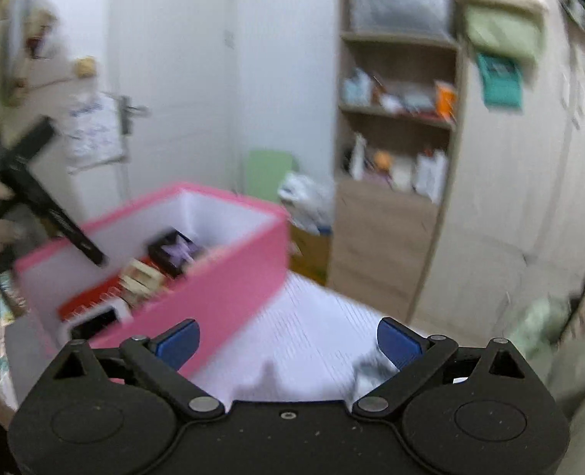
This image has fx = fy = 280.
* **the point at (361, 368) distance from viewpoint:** 10.7 in
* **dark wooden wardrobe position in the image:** Not in the image
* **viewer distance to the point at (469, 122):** 29.0 in
